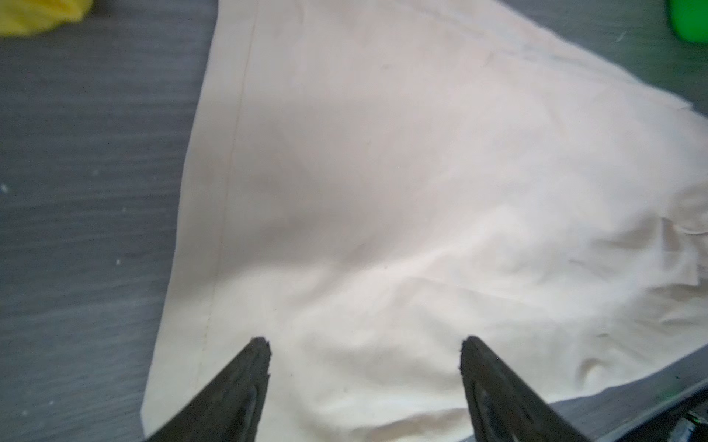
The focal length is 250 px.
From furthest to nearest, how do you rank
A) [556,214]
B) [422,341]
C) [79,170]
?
[556,214] > [422,341] > [79,170]

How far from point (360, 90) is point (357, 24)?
40mm

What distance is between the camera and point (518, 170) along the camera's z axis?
0.20 metres

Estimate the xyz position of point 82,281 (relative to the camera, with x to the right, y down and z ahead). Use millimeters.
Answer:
(-151, 35, 134)

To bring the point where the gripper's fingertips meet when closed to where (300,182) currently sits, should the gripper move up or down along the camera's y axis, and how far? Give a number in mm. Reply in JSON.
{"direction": "up", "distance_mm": 69}

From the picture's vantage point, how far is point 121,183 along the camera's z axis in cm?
13.7

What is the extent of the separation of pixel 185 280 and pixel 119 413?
78 millimetres

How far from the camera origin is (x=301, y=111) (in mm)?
159

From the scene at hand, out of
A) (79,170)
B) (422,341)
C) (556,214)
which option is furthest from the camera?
(556,214)

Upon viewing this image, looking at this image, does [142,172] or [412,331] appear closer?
[142,172]

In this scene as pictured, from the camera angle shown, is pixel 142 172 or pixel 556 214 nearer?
pixel 142 172

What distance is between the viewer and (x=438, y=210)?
0.18 m

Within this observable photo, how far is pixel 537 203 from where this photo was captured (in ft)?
0.68

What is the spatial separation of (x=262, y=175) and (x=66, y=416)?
0.16m

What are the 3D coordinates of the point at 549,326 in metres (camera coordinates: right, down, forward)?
(0.163, 0.093, 0.215)

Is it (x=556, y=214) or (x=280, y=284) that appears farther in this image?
(x=556, y=214)

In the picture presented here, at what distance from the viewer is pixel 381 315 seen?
0.17m

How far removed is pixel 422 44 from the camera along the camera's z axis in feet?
0.58

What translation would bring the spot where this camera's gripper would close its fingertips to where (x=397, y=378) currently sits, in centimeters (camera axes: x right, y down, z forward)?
(2.7, 6.0, 8.3)

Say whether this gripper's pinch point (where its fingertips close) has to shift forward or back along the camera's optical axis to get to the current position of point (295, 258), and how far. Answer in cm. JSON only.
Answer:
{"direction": "forward", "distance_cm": 6.9}

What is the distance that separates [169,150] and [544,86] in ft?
0.94

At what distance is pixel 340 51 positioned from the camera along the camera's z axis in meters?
0.16

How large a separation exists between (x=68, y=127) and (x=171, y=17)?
7.8 cm

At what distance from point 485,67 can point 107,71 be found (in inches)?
9.62

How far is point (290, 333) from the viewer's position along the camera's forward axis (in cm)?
16.3

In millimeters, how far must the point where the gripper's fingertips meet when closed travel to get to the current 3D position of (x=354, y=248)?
81

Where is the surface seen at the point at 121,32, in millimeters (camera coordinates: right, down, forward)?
(-131, -91, 134)
